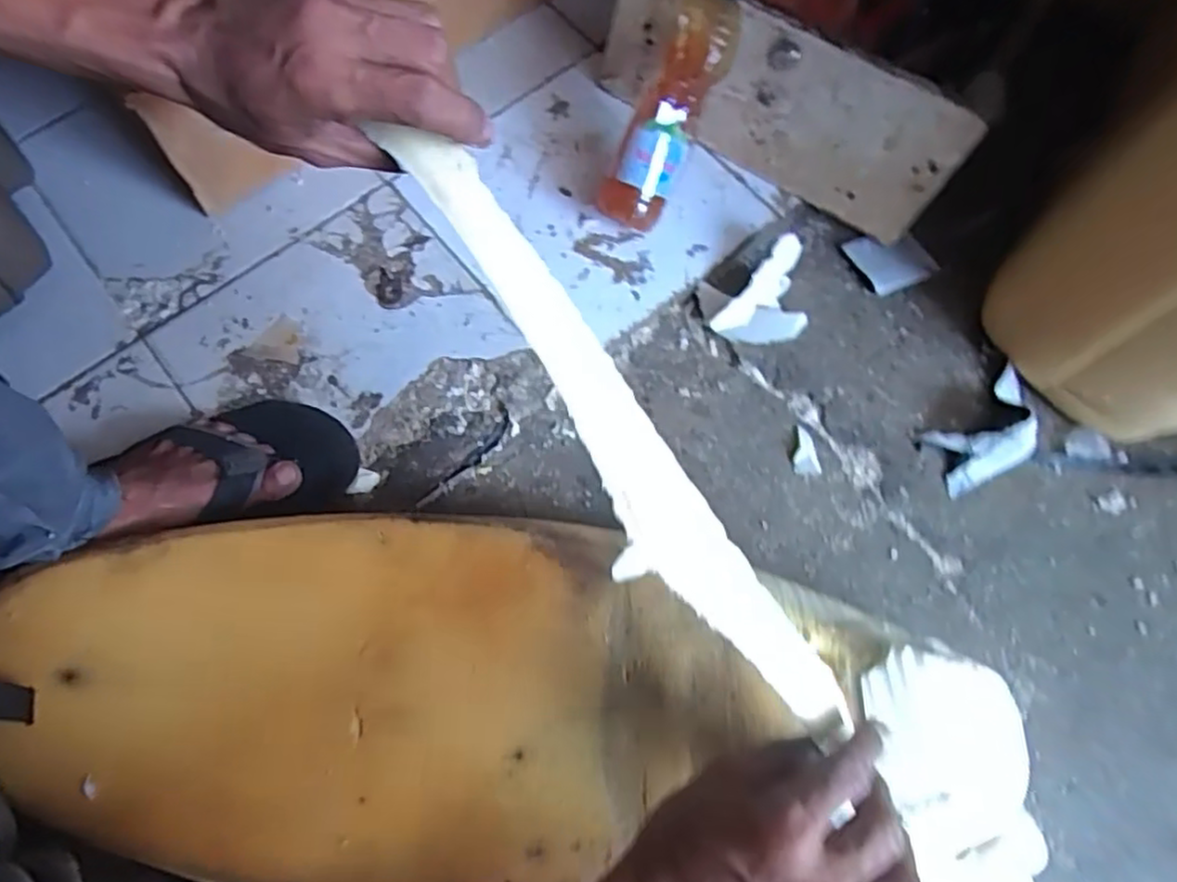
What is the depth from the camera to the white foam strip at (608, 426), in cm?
34.5
